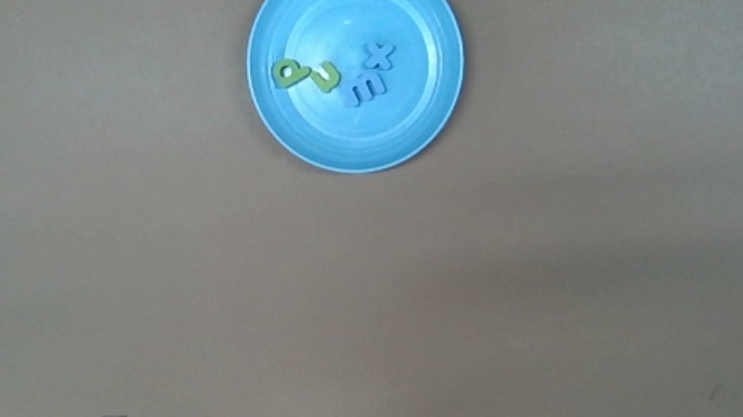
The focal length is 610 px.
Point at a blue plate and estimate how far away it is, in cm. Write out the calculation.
Location: (354, 43)
Opposite edges: (247, 62), (463, 62)
Apparent size = 463 - 247 = 216 px
Real size ≈ 19.9 cm
Distance from the camera = focal length × real size / apparent size = 610 × 19.9 / 216 = 56.2 cm
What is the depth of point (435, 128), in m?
0.57
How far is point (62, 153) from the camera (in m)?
0.61
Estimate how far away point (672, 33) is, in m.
0.56
